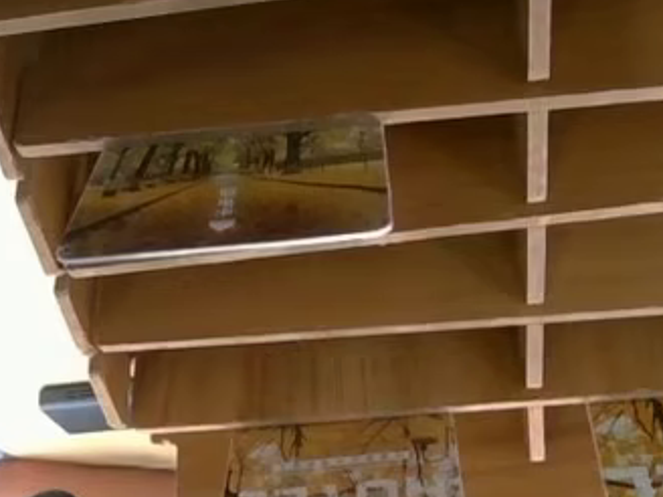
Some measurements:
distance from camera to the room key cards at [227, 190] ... 14.6 centimetres
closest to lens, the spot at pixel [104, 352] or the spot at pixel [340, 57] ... the spot at pixel [340, 57]
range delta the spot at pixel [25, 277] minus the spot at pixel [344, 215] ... 24.6 centimetres
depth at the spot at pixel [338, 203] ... 13.9 centimetres
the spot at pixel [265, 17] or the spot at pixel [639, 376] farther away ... the spot at pixel [639, 376]
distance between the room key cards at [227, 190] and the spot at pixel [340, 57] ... 3.8 centimetres
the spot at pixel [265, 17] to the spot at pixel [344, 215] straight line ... 5.9 centimetres
